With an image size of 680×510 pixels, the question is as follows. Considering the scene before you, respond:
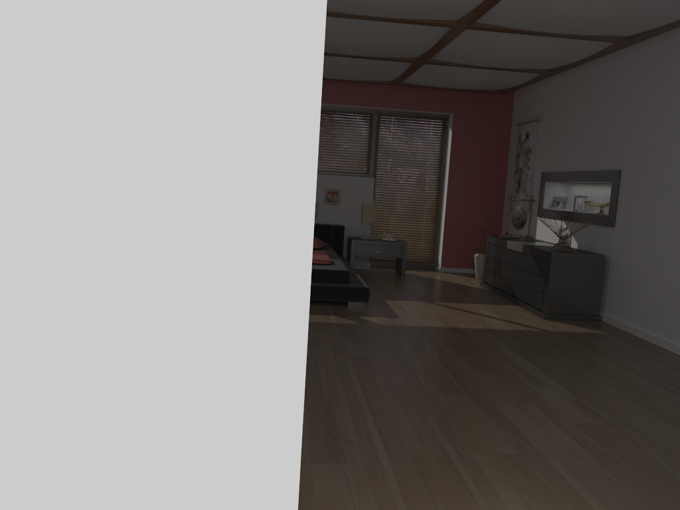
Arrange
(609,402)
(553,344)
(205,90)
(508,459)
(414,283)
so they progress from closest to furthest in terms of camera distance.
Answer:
(205,90) → (508,459) → (609,402) → (553,344) → (414,283)

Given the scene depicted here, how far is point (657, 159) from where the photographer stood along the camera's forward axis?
473 centimetres

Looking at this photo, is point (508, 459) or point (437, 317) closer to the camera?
point (508, 459)

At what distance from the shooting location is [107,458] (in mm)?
1329

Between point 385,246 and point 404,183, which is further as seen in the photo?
point 404,183

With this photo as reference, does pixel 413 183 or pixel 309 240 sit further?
pixel 413 183

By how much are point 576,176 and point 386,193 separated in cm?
263

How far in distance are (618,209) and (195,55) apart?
4.86 metres

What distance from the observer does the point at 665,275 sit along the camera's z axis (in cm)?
455

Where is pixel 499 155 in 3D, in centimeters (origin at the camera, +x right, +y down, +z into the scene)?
(212, -132, 784)

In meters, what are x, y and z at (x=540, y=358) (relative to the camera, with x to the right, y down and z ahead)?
(1.37, 0.70, 4.02)

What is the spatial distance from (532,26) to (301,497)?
3.83 metres

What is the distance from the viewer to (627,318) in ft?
16.4

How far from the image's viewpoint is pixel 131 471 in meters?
1.34

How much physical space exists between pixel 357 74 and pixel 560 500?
210 inches

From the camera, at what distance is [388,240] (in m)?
7.41

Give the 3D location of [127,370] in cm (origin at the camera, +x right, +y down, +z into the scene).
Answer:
(-47, 26, 131)

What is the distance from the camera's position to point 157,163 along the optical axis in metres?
1.26

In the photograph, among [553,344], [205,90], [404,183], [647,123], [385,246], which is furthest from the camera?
[404,183]

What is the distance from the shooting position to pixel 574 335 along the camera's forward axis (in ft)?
15.6

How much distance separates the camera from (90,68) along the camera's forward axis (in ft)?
4.01

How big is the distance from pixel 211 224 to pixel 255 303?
20cm

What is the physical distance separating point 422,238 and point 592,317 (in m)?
3.07
